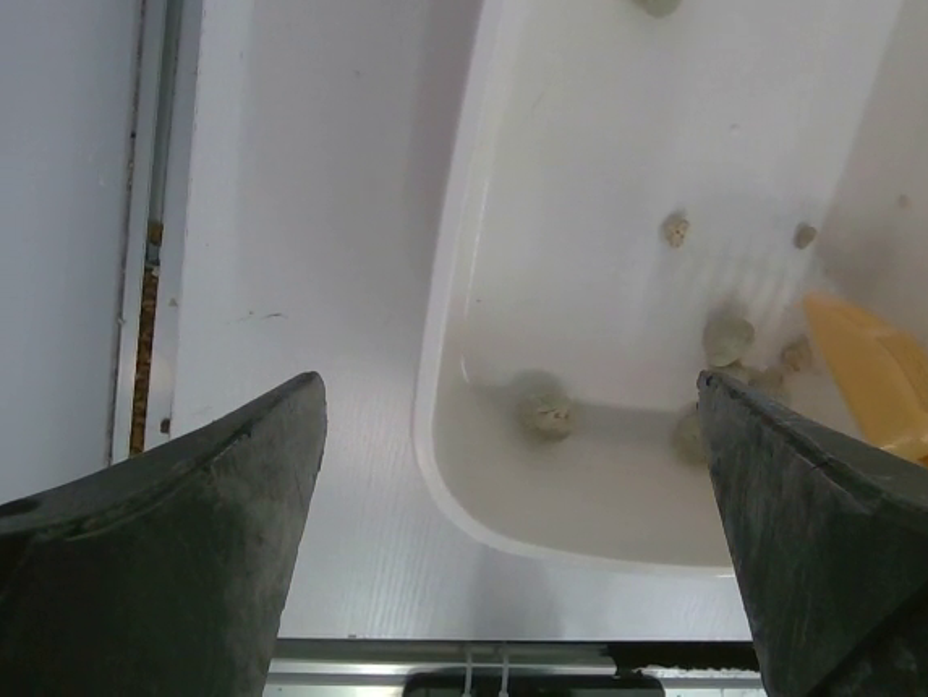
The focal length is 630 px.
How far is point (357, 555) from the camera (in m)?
0.402
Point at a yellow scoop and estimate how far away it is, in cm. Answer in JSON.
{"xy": [894, 389], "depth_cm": 33.2}
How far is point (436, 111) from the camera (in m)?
0.328
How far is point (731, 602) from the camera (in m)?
0.480
